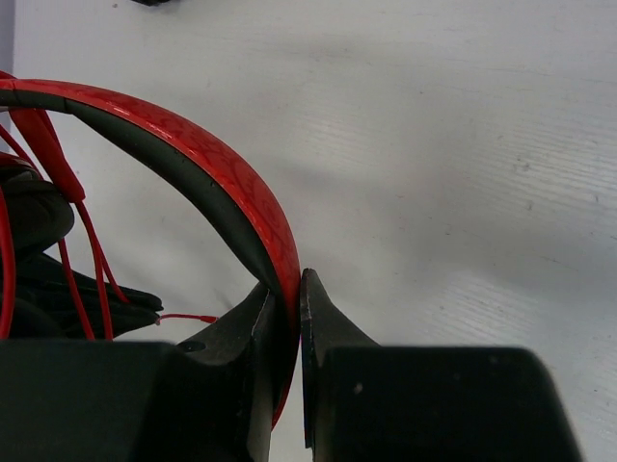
**What's the z-distance of the headband at (193, 152) from the camera? A rough figure will do. Use a full sentence.**
The range from the camera to the headband at (193, 152) is 10 cm.

**If you measured straight from point (311, 36) to the headband at (193, 152) with a ruler, what would you get? A rough figure will do. Use a full sentence.**
The straight-line distance between point (311, 36) and the headband at (193, 152) is 23 cm.

**Estimate how far from the lens point (455, 81) is. A rough figure will do. Use a full sentence.**
The camera depth at point (455, 81) is 23 cm.

**Point (93, 14) or point (564, 324): which one is nearer the camera? Use a full sentence.**
Comparing point (93, 14) with point (564, 324), the nearer to the camera is point (564, 324).

